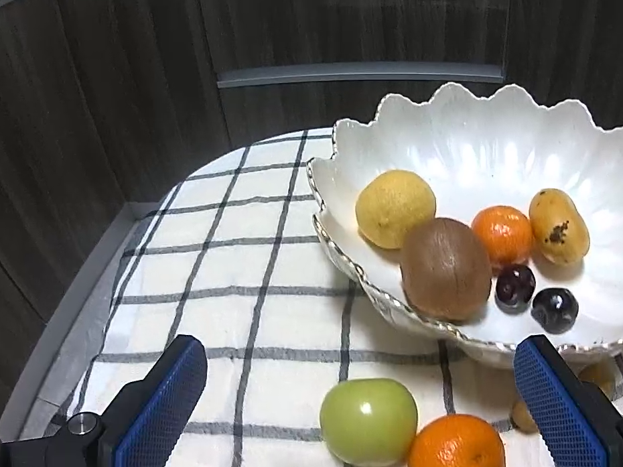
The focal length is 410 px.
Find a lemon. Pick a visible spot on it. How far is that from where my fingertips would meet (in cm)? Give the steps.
Where the fingertips would meet: at (359, 332), depth ≈ 13.1 cm
Lemon: at (396, 210), depth ≈ 26.7 cm
Ahead = object depth − fingertip depth = 26.7 − 13.1 = 13.6 cm
Right of the fingertips ≈ 2.4 cm
Down from the fingertips ≈ -4.5 cm
Total distance = √(ahead² + right² + down²) = √(13.6² + 2.4² + (-4.5)²) = 14.5 cm
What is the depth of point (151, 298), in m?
0.285
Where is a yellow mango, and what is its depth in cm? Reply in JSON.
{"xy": [560, 226], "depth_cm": 25.0}
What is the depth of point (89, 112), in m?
0.863
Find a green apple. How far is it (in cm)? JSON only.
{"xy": [369, 422], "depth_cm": 17.2}
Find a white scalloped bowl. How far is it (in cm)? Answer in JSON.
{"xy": [600, 173], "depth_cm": 32.2}
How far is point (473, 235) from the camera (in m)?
0.247
